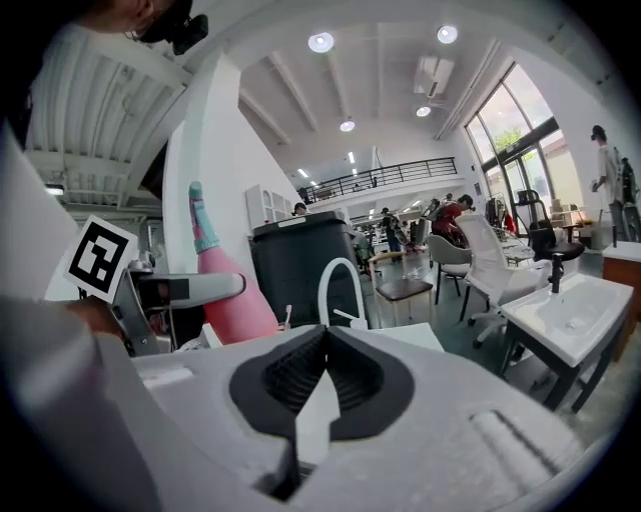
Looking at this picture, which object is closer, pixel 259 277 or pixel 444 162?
pixel 259 277

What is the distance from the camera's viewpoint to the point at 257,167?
93.95 inches

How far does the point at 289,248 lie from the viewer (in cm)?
75.2

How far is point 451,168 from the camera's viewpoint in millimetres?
4586

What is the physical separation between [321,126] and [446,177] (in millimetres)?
5245

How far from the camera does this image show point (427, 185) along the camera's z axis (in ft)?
16.064

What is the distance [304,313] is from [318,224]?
470 millimetres

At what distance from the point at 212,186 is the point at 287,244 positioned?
44.0cm

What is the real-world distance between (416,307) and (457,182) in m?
6.149

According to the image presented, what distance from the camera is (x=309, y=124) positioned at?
15.452ft

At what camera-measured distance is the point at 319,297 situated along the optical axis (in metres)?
0.320

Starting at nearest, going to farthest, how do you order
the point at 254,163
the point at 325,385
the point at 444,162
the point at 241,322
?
the point at 241,322
the point at 325,385
the point at 254,163
the point at 444,162

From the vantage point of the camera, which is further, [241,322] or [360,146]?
[360,146]

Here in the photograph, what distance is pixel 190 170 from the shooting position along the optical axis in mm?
484

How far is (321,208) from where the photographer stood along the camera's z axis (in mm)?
6308

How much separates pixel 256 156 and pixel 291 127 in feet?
12.562

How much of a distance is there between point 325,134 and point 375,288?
6203 mm

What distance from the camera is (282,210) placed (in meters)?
2.559

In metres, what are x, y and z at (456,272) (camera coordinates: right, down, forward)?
(1.241, 0.180, 1.136)

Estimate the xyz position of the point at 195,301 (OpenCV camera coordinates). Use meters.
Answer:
(-0.120, 0.046, 0.115)

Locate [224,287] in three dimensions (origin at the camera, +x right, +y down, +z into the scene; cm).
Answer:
(-10.1, 3.5, 13.8)

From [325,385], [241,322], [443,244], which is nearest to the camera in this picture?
[241,322]
